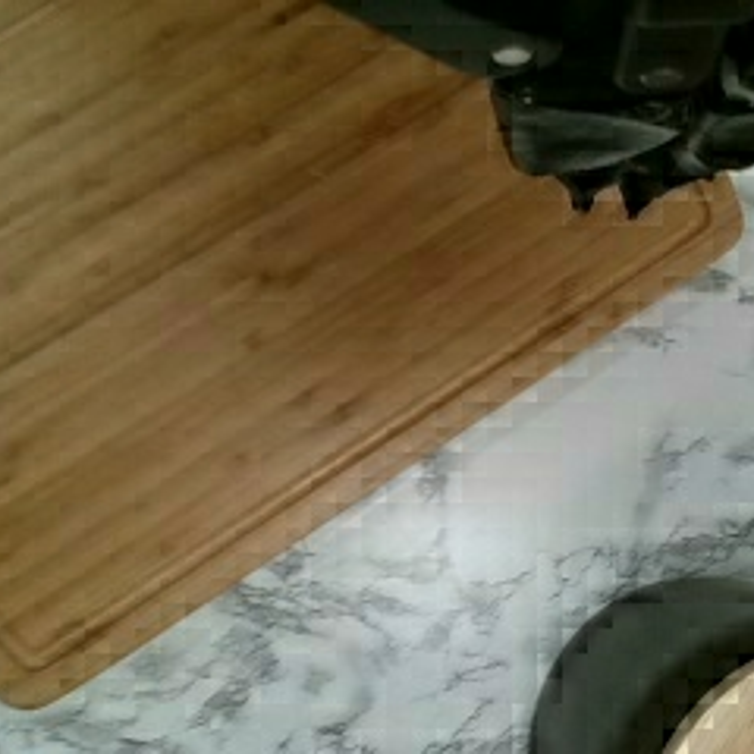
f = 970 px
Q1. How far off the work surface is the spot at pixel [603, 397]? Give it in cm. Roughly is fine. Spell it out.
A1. Zero centimetres

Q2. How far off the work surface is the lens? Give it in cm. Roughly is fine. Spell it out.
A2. Forty-five centimetres

